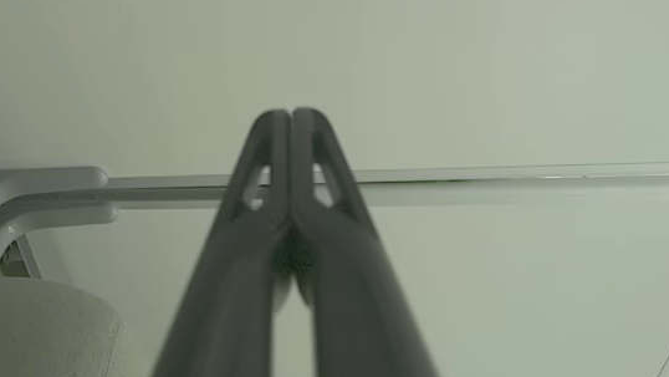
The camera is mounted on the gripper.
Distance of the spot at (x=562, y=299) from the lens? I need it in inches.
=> 45.3 in
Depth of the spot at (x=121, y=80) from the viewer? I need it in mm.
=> 773 mm
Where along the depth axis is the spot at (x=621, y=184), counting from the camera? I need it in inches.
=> 37.3 in
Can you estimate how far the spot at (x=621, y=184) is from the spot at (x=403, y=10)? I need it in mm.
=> 469 mm
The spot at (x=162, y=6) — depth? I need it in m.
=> 0.695 m
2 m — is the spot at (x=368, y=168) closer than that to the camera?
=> Yep
